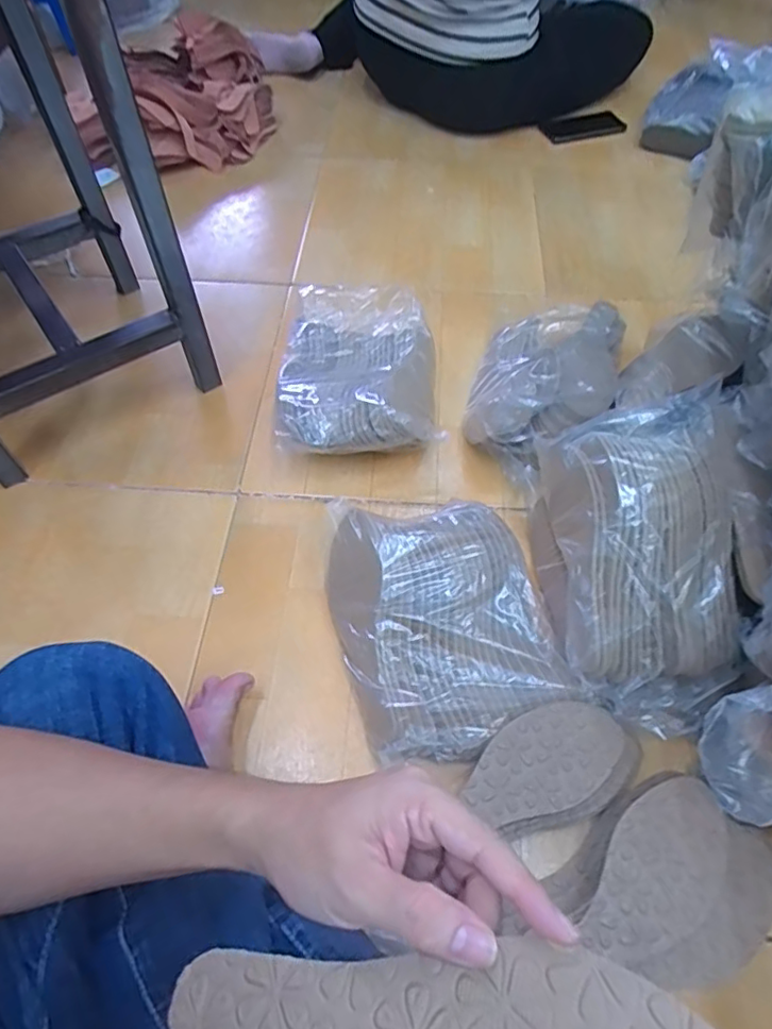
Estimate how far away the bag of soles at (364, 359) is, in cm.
78.1
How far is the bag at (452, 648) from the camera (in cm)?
59.1
